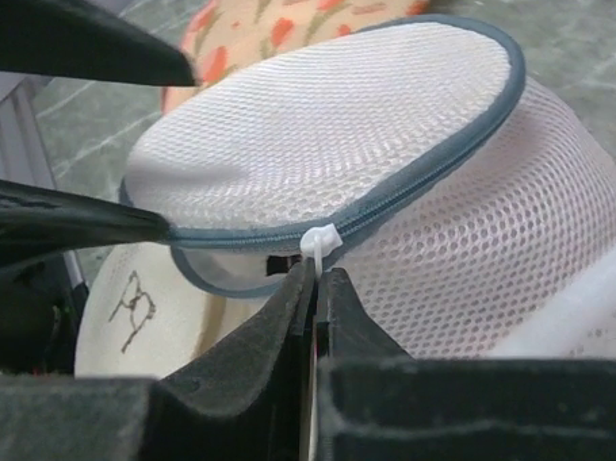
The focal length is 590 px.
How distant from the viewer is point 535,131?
19.5 cm

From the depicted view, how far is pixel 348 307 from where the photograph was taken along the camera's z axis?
11.0 centimetres

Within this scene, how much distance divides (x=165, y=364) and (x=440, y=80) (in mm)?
231

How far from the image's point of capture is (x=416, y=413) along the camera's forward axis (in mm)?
32

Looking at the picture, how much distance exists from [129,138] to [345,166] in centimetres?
37.4

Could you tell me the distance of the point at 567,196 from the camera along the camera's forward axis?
7.45 inches

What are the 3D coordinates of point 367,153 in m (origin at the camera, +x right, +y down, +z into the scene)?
(0.018, -0.024, 0.178)

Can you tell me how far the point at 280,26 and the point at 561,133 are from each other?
0.848ft

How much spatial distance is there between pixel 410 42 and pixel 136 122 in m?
0.350

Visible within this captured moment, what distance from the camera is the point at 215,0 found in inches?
17.39

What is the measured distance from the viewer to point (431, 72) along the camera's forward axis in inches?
7.77

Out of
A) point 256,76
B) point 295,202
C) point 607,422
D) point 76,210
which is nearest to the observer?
point 607,422

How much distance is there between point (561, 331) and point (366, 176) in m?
0.084

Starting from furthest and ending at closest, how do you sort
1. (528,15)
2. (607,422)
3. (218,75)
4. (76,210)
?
(218,75) → (528,15) → (76,210) → (607,422)

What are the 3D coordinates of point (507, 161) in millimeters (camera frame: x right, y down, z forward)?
(65, -23, 188)

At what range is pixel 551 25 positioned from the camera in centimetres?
34.0

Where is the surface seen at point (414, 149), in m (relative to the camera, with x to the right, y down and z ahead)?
(0.032, -0.024, 0.173)

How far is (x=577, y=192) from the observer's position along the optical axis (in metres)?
0.191

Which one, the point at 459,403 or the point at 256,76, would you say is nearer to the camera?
the point at 459,403

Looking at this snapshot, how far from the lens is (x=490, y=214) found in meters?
0.182

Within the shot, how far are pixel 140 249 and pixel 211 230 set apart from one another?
0.850 feet

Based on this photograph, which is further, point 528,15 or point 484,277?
point 528,15
